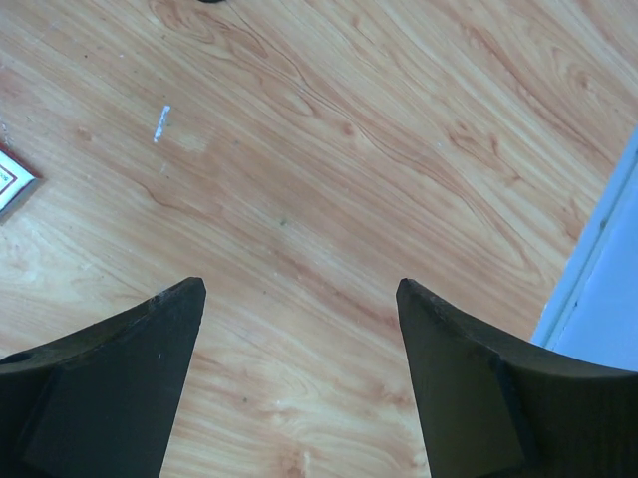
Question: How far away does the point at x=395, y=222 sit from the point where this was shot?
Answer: about 12.6 inches

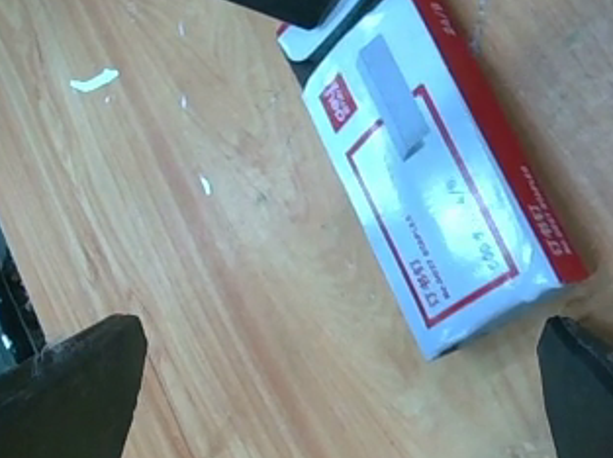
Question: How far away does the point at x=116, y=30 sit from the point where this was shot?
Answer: about 10.1 inches

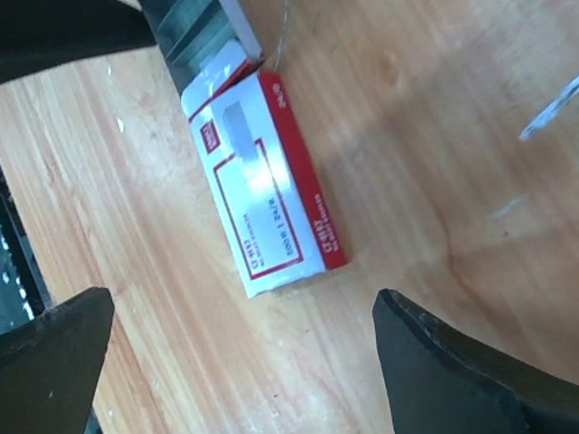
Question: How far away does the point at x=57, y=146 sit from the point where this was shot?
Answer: about 11.3 inches

